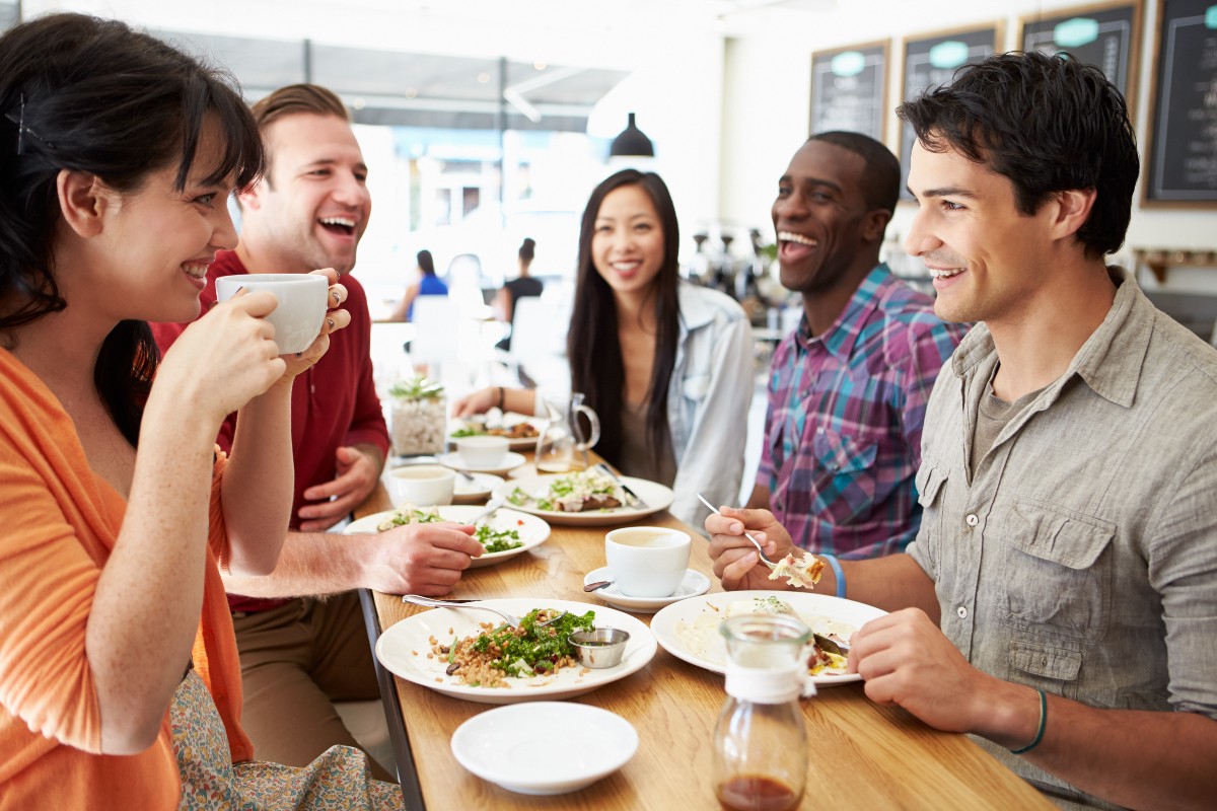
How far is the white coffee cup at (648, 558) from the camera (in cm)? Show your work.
Edges: (605, 562), (688, 562)
Physical span ≈ 12.5 cm
Span in the image = 688 − 605 = 83 px
Focal length ≈ 980 px
Distance = focal length × physical span ÷ span in the image = 980 × 12.5 ÷ 83 = 147.6 cm
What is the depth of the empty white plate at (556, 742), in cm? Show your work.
Edges: (449, 746), (638, 746)
Physical span ≈ 19.9 cm
Span in the image = 638 − 449 = 189 px
Distance = focal length × physical span ÷ span in the image = 980 × 19.9 ÷ 189 = 103.2 cm
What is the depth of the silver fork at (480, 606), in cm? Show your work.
Edges: (402, 597), (563, 618)
Physical span ≈ 24.1 cm
Span in the image = √((563 − 402)² + (618 − 597)²) = 162 px
Distance = focal length × physical span ÷ span in the image = 980 × 24.1 ÷ 162 = 145.8 cm
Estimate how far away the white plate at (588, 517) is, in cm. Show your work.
Edges: (496, 492), (673, 492)
Physical span ≈ 37.8 cm
Span in the image = 673 − 496 = 177 px
Distance = focal length × physical span ÷ span in the image = 980 × 37.8 ÷ 177 = 209.3 cm
